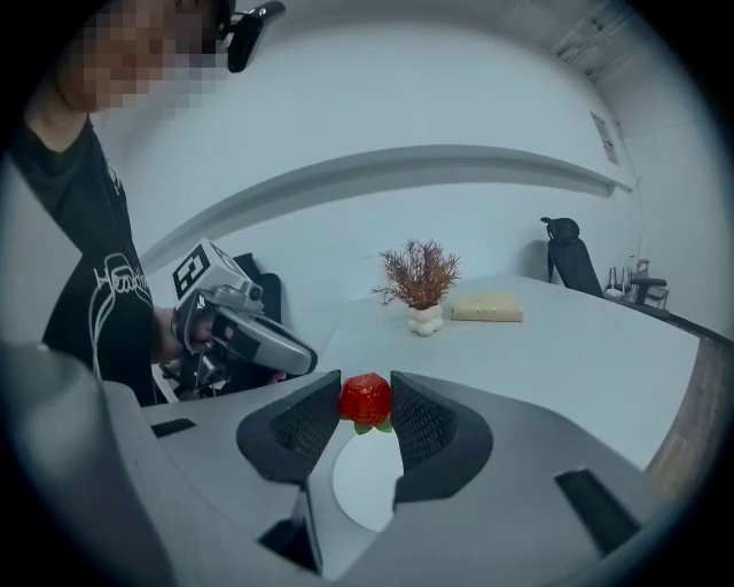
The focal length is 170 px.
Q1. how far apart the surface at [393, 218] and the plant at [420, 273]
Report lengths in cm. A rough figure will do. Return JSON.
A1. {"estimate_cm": 56}

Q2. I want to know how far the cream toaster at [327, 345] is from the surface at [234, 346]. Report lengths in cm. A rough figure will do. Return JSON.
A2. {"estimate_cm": null}

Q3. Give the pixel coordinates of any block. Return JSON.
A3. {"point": [486, 306]}

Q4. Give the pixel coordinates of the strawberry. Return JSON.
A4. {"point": [365, 397]}

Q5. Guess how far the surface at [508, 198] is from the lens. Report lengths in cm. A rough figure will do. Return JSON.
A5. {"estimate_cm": 81}

